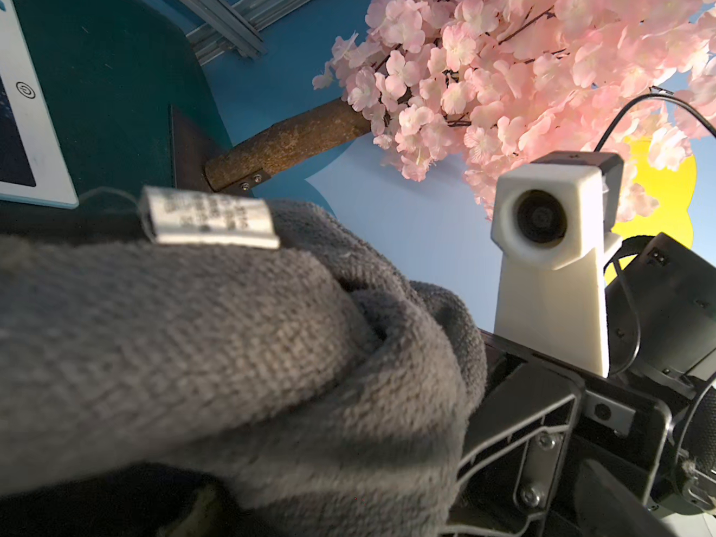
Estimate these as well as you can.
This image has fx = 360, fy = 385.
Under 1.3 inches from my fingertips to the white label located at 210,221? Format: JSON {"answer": false}
